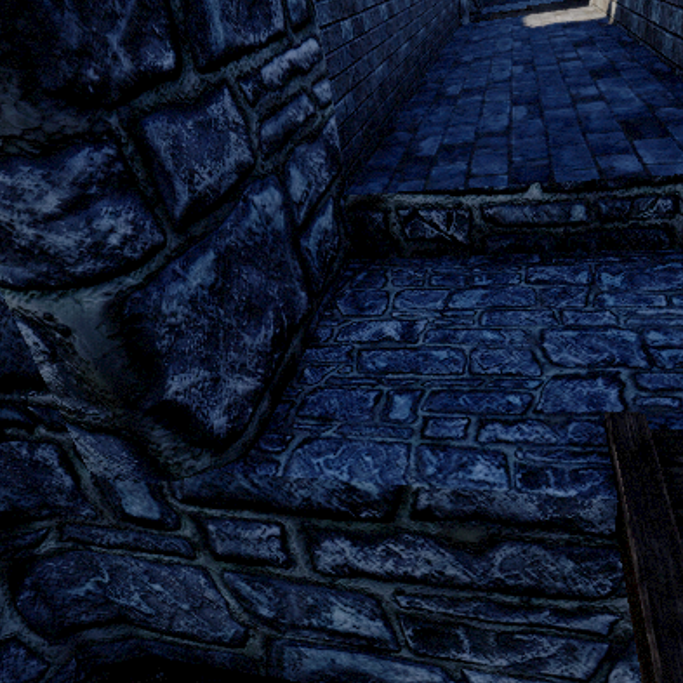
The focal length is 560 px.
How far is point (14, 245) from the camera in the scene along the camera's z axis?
1.62 m

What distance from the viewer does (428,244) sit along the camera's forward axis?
3642 millimetres

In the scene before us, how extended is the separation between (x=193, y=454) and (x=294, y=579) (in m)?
1.06

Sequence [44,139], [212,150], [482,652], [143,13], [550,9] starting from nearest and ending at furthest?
[44,139]
[143,13]
[212,150]
[482,652]
[550,9]

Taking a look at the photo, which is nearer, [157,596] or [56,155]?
[56,155]

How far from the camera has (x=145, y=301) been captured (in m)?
1.78

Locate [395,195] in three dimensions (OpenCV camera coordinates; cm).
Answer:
(35, -94, 350)

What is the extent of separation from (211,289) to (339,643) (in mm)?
2087

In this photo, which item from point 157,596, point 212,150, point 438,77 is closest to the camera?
point 212,150

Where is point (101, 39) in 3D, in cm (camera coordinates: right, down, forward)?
(-66, -84, 153)

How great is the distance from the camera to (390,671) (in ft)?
10.2

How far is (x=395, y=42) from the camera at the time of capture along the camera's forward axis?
17.3 ft

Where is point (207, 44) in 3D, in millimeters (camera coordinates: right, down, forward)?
(-495, -1113, 2036)

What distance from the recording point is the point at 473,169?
3.68 m

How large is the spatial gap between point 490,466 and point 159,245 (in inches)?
57.9

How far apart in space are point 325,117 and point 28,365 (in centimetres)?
208

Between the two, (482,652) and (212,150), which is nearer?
(212,150)

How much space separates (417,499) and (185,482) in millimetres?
1046

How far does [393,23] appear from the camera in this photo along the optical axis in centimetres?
520

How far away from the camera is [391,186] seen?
143 inches

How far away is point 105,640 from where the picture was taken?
3635 mm

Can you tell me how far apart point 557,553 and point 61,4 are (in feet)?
7.99
